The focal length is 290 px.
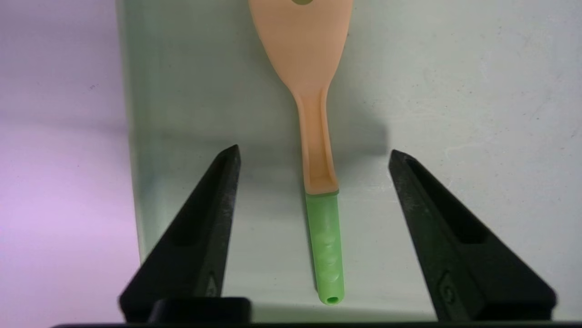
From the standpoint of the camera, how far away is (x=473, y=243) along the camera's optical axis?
0.081 meters

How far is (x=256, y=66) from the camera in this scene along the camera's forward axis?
11.8 cm

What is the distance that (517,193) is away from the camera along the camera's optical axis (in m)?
0.145

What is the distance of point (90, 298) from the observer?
163 mm

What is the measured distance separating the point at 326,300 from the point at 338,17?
0.136 meters

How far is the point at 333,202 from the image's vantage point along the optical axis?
132 mm

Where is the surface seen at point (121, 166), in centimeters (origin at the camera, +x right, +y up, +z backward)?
(-7.8, 0.0, -13.4)

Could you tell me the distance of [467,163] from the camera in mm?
138

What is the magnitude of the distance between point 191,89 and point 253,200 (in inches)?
2.25

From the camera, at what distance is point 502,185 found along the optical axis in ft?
0.468

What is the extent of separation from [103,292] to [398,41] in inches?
7.70

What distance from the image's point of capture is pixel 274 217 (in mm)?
145

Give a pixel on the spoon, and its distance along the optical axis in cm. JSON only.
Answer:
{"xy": [318, 113], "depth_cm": 11.8}

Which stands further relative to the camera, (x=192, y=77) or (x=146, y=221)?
(x=146, y=221)

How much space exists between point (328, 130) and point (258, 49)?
0.045m

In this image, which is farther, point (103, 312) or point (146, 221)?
point (103, 312)

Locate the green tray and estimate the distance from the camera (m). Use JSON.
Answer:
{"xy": [454, 91], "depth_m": 0.124}

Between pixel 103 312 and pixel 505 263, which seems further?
pixel 103 312

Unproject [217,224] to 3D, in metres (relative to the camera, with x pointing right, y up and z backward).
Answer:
(-0.022, -0.018, -0.090)
